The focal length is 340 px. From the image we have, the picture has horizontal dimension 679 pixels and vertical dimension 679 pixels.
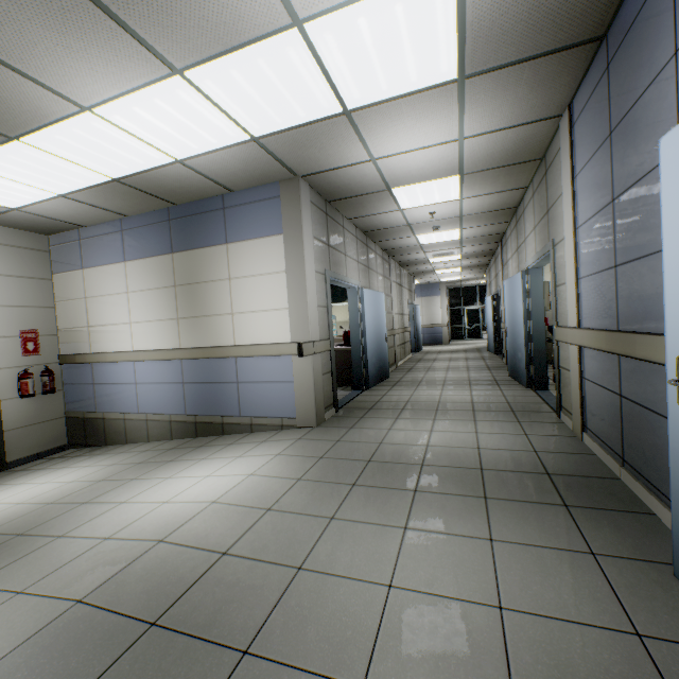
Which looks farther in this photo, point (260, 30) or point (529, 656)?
point (260, 30)

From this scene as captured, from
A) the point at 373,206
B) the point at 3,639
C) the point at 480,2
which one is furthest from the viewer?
the point at 373,206

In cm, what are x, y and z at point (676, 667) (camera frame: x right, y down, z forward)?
(121, 118, 122)

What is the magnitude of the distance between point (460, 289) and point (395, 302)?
11675 mm

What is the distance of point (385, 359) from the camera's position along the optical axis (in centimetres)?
788

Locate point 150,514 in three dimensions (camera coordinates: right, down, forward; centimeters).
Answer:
(-148, 137, 266)

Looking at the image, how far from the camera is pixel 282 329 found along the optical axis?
4.64m

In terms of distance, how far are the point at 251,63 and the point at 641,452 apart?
3.90 meters

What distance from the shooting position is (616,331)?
2.45 metres

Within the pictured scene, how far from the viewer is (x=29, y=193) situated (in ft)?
14.4

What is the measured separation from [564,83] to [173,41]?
3.16 metres

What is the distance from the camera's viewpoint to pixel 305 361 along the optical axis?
452 cm

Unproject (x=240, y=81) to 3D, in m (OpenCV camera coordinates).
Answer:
(-0.78, -2.04, 2.68)

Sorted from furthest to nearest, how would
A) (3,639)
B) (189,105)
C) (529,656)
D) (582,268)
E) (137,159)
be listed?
(137,159) > (582,268) > (189,105) > (3,639) > (529,656)

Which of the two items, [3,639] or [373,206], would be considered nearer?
[3,639]

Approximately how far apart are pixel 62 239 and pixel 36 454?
3.75 m

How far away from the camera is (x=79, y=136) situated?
325 cm

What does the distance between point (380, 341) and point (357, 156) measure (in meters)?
4.26

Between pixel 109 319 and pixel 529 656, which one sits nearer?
pixel 529 656

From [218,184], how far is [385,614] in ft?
15.7

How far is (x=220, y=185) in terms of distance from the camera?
4.53m

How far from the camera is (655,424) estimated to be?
212 centimetres

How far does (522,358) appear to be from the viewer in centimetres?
602
